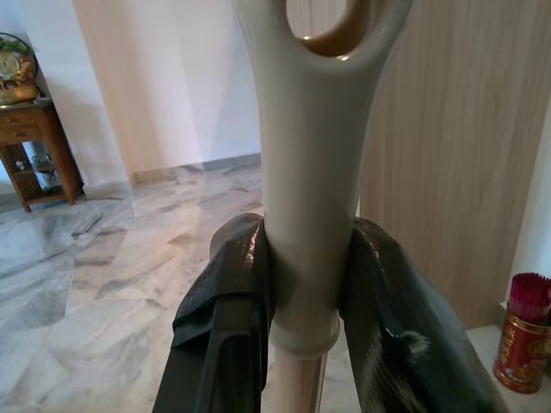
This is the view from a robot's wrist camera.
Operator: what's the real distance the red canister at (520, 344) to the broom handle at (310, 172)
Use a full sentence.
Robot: The segment joining the red canister at (520, 344) and the broom handle at (310, 172) has a length of 97.0 cm.
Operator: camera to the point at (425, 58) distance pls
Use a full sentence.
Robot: The estimated depth of the point at (425, 58) from the camera is 71.6 cm.
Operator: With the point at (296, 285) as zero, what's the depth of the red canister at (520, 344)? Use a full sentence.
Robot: With the point at (296, 285) set to zero depth, the red canister at (520, 344) sits at 71.3 cm.
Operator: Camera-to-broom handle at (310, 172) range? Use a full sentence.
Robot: The broom handle at (310, 172) appears at a camera distance of 6.7 cm.
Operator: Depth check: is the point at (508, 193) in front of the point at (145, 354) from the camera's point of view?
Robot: yes
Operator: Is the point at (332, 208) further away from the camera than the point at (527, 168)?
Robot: no
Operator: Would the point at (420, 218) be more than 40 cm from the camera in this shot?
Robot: yes
